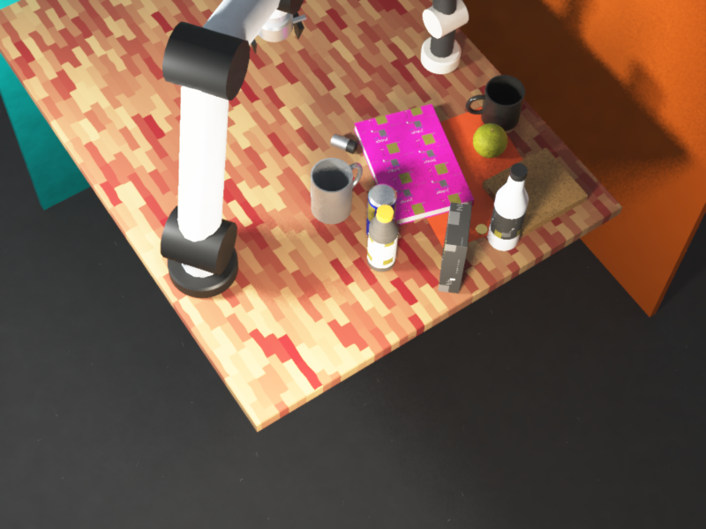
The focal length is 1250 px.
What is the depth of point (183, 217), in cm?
221.8
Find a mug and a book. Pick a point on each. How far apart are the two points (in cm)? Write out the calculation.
Mug: at (333, 181), depth ≈ 244.5 cm
Book: at (414, 162), depth ≈ 248.9 cm
Offset in the image plane ≈ 16.5 cm
Depth offset = 248.9 - 244.5 = 4.4 cm
Distance = √(offset in the image plane² + depth offset²) = √(16.5² + 4.4²) = 17.1 cm
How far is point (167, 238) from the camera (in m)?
2.250
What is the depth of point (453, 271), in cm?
229.9
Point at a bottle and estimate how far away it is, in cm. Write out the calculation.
Location: (382, 240)
Edge pixels: (368, 237), (397, 239)
Size in pixels = √((397 - 368)² + (239 - 237)²) = 29 px
Physical size ≈ 5.3 cm
Distance = focal length × physical size / size in pixels = 1250 × 5.3 / 29 = 228.4 cm
